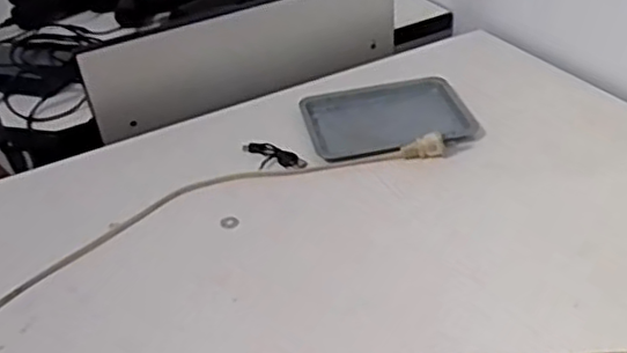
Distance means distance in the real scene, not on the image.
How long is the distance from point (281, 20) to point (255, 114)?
154 millimetres

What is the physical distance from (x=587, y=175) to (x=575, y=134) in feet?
0.192

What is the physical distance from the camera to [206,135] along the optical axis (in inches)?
30.91

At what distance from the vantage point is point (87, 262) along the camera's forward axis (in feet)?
2.064

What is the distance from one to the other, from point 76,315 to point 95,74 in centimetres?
28.0

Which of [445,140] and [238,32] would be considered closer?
[445,140]

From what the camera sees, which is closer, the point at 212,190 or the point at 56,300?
the point at 56,300

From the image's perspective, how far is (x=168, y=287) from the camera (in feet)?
2.090

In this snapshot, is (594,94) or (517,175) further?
(594,94)

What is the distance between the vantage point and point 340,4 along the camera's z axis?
2.928ft

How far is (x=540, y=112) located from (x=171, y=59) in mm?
407

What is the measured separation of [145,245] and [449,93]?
360 mm

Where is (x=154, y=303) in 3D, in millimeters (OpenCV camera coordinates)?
(-137, 110, 631)

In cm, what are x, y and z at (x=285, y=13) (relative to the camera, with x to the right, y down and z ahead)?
(-3.3, -19.5, 87.4)

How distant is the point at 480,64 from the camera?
82.3 cm

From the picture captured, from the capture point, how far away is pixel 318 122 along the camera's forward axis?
2.546 feet

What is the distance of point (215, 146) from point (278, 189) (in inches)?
4.49

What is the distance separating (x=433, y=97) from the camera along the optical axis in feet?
2.592

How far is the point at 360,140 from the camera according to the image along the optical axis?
76.5 centimetres

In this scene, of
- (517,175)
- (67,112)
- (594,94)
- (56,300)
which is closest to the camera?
(56,300)

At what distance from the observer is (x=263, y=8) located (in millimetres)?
862

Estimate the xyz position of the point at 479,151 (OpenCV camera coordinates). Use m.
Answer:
(0.164, -0.025, 0.707)

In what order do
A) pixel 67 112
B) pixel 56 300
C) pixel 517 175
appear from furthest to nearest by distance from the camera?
pixel 67 112 > pixel 517 175 > pixel 56 300
